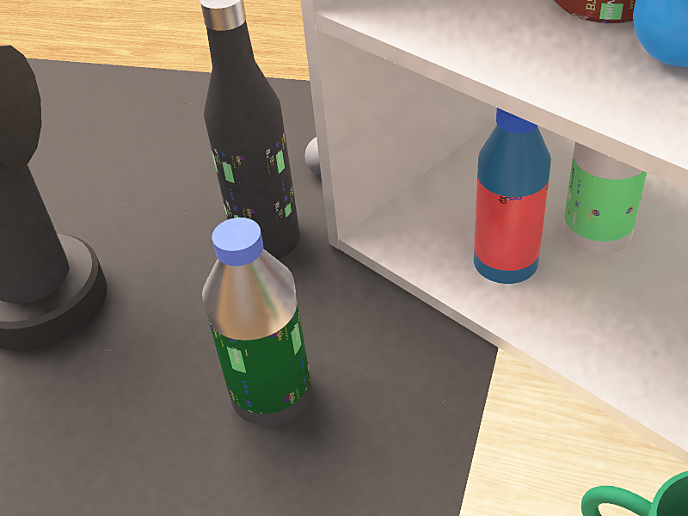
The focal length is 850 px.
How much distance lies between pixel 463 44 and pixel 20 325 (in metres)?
0.40

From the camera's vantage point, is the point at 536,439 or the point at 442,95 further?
the point at 442,95

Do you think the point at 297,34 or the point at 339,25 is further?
the point at 297,34

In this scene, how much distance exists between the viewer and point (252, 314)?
533 millimetres

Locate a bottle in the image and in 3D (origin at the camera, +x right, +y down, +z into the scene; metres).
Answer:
(256, 327), at (-0.055, 0.044, 0.538)

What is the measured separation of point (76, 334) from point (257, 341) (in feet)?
0.71

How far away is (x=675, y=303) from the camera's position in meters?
0.65

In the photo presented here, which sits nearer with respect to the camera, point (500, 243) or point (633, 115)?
point (633, 115)

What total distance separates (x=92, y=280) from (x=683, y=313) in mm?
462

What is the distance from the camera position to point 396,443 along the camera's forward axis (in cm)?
59.5

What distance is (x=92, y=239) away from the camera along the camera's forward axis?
77.1 centimetres

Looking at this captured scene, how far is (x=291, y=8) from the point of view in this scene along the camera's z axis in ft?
7.84

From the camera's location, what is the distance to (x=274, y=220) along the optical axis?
70.6 centimetres

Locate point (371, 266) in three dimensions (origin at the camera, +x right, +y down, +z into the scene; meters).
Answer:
(0.023, 0.007, 0.712)

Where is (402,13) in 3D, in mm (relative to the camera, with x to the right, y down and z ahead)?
(39, -164, 568)

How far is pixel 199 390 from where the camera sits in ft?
2.10

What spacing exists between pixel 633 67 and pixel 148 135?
0.53 metres

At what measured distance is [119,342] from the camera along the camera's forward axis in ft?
2.23
